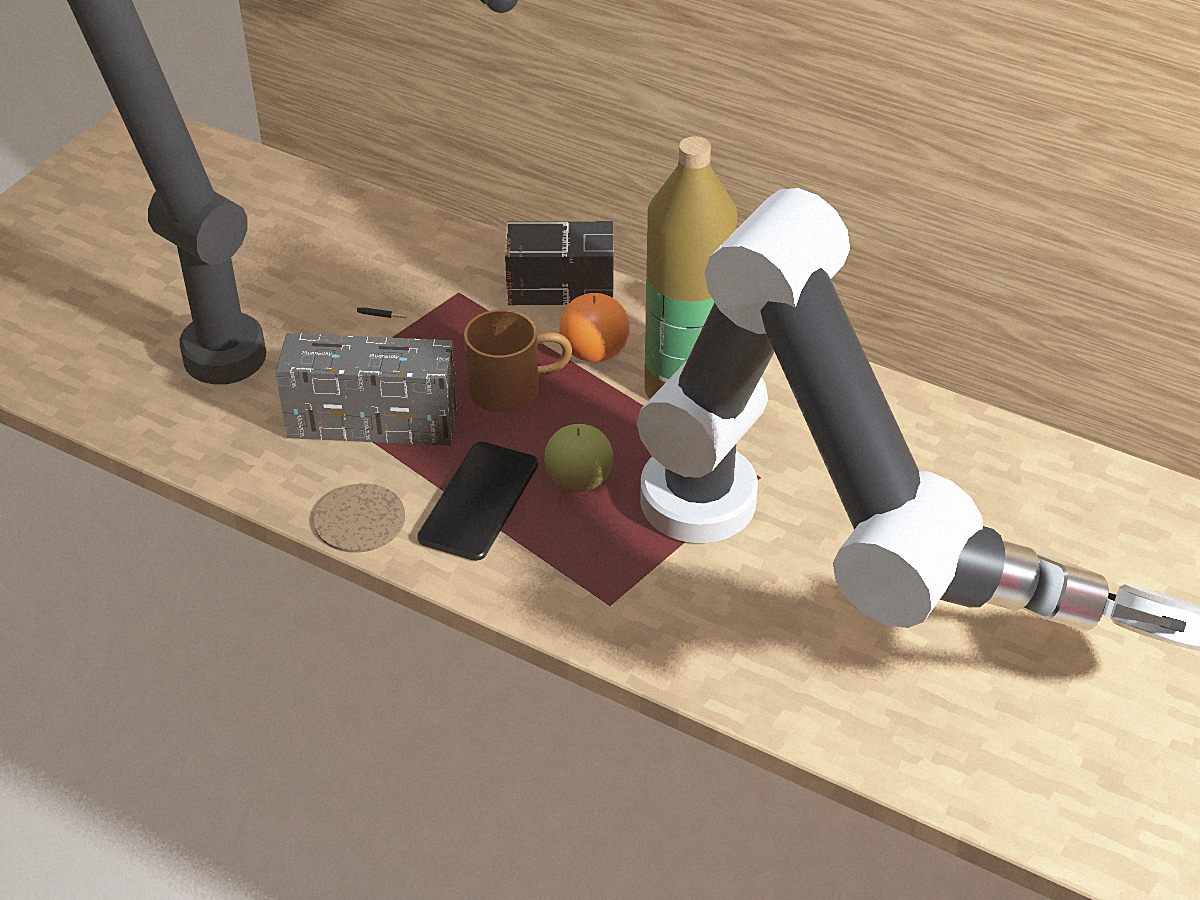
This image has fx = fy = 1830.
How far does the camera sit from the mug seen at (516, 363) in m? 1.9
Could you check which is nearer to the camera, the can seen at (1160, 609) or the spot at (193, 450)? can seen at (1160, 609)
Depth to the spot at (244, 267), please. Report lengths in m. 2.1
